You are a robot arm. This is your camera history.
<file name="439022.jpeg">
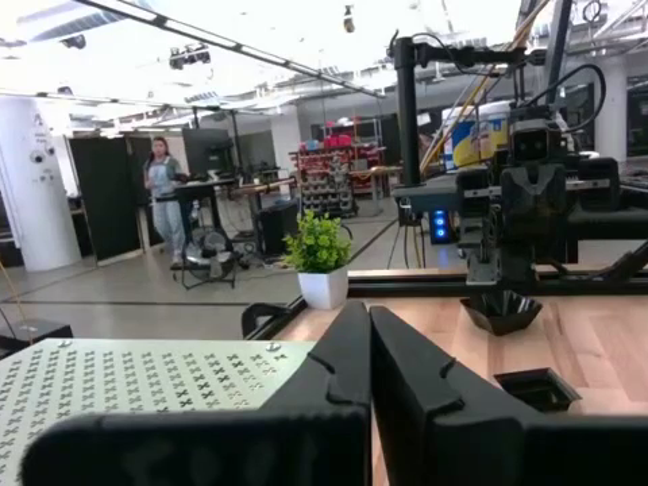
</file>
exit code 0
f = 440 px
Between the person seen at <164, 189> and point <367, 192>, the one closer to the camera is the person seen at <164, 189>.
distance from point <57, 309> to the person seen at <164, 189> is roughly 1.35 meters
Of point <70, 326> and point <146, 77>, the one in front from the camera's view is point <70, 326>.
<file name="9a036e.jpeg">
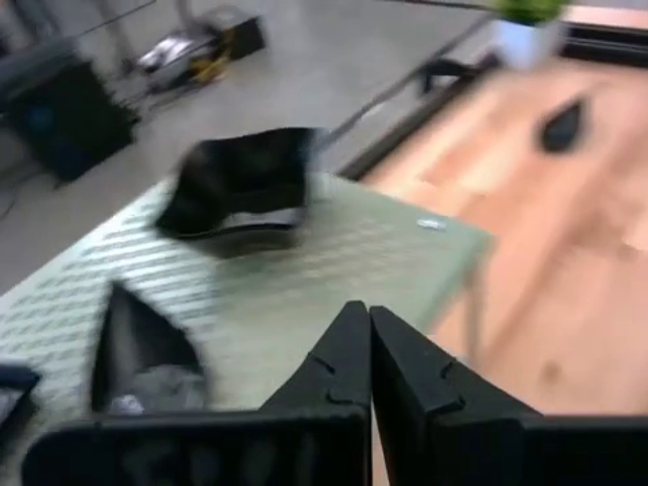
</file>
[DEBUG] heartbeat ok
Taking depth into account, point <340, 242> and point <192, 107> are 2.80 meters apart.
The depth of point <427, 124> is 0.58 meters.
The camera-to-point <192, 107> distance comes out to 2.77 meters.
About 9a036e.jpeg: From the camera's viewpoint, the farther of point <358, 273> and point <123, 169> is point <123, 169>.
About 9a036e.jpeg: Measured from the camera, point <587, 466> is 0.04 meters away.
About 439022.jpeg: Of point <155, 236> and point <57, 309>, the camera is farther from point <155, 236>.
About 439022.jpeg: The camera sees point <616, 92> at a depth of 4.04 meters.
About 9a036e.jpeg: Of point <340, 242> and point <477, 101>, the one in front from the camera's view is point <340, 242>.
